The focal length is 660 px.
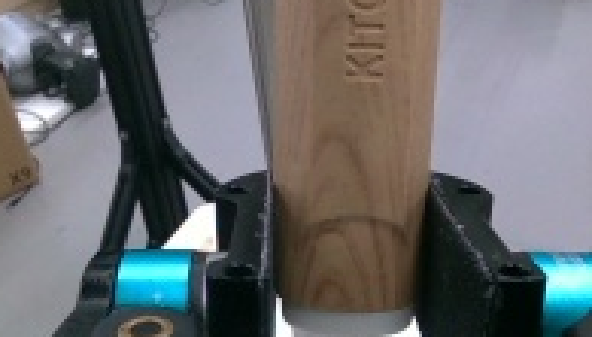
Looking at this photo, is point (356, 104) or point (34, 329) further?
point (34, 329)

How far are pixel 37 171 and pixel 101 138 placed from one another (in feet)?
0.874

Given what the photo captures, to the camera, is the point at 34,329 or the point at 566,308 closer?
the point at 566,308

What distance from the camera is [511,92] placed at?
2138 mm

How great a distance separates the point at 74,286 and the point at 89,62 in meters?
0.978

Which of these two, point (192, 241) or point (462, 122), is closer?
point (192, 241)

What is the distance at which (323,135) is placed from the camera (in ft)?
0.299

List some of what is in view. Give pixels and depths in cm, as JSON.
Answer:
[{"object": "handle", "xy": [353, 62], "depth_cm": 8.9}]

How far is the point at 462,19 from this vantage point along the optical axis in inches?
105.98

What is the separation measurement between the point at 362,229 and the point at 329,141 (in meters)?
0.013

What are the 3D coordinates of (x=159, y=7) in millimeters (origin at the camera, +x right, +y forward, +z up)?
(-656, 3181, 768)

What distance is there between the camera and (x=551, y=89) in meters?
2.126

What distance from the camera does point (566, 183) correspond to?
1709 mm

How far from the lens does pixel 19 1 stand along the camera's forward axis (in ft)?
9.485

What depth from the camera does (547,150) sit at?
1841mm

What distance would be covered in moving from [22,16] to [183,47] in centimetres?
63.9

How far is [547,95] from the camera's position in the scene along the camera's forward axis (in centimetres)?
210.2

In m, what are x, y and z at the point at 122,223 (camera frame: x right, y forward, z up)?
(-0.366, 1.383, -0.117)
